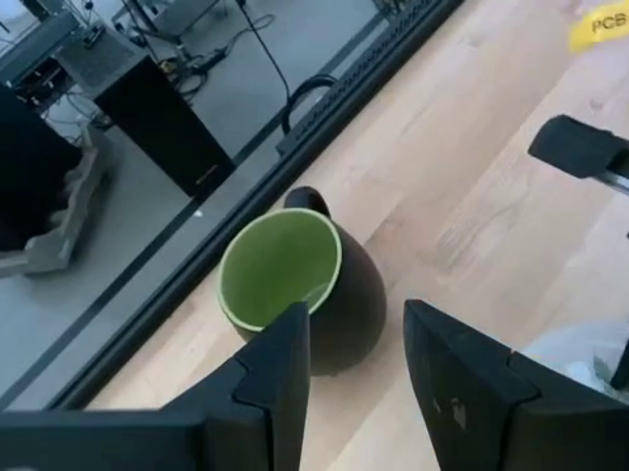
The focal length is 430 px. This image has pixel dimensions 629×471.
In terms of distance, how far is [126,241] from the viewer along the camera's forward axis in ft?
6.28

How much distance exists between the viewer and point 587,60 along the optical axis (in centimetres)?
39.5

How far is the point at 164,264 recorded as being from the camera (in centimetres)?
174.2

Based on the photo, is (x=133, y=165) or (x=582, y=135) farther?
(x=133, y=165)

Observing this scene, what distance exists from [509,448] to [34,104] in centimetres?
282.0

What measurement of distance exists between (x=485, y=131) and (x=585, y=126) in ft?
0.73

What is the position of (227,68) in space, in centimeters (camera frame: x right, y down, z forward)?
(-50.8, -97.3, 247.4)

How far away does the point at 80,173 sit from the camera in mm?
2142

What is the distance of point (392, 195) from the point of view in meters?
0.39

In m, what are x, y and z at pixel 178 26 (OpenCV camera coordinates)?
(-0.917, -1.413, 2.864)

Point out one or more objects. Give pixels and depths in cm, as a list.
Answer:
- green mug (283, 274): 29.6 cm

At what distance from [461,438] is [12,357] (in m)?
2.18

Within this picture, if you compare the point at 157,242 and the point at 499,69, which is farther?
the point at 157,242

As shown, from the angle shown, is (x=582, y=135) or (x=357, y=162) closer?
(x=582, y=135)

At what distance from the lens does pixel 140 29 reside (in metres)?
2.77

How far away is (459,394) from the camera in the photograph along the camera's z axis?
0.244 feet

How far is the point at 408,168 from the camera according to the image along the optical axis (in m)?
0.40

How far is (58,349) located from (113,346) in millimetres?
1596
